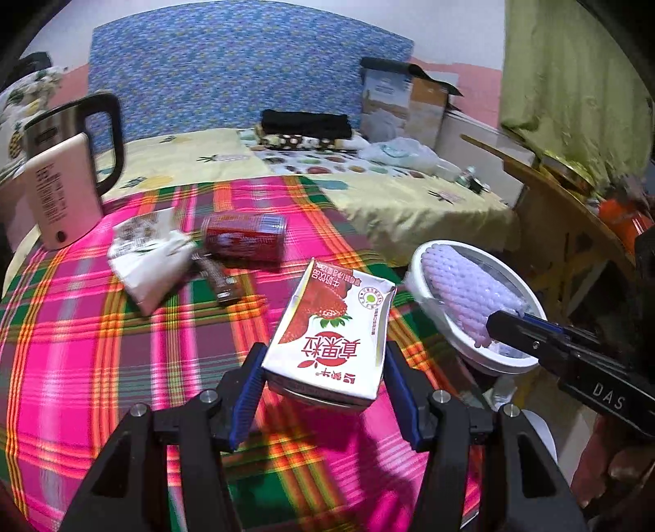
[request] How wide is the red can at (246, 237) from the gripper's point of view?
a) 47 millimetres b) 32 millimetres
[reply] a)
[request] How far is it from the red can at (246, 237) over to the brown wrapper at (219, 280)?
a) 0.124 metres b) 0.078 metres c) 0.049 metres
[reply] c)
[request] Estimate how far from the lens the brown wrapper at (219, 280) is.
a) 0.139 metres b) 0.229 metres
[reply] b)
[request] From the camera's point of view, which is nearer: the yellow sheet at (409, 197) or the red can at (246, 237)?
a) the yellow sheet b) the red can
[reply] b)
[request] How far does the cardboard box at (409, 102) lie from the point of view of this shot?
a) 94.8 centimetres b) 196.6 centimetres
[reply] a)
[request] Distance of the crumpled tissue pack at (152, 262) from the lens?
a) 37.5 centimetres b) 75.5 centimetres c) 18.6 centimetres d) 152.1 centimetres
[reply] c)
